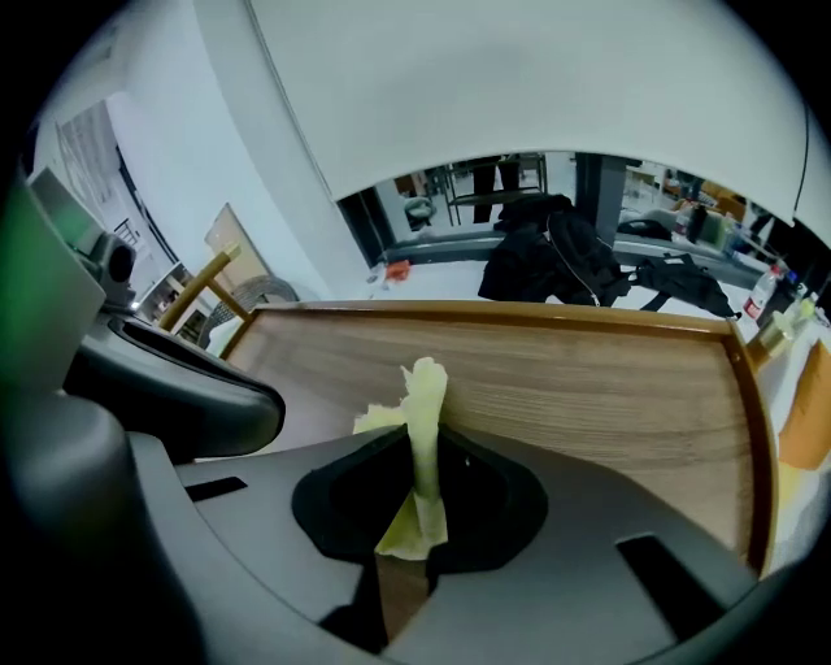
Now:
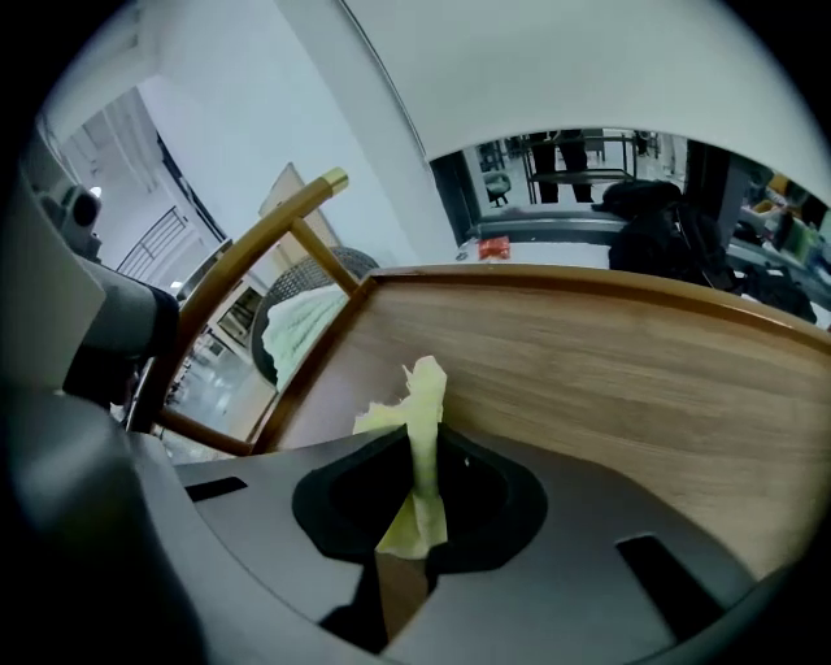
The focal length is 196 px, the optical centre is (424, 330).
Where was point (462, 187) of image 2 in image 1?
[374, 219]
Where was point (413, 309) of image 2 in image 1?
[265, 329]
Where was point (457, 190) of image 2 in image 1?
[368, 222]
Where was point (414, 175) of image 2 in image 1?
[322, 215]
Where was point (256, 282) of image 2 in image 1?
[203, 305]
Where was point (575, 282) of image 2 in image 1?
[313, 310]
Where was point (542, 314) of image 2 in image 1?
[299, 329]
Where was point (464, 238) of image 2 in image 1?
[373, 263]
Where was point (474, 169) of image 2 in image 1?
[389, 200]
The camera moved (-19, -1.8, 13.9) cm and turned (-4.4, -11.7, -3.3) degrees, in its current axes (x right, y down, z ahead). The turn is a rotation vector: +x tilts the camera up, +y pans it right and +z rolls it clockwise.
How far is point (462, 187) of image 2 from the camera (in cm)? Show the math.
Same point in image 1: (374, 219)
Lens distortion: too large to triangulate
Estimated depth ~ 69.4 cm
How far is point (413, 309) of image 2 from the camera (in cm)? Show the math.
Same point in image 1: (265, 329)
Lens distortion: too large to triangulate
Estimated depth ~ 18.0 cm
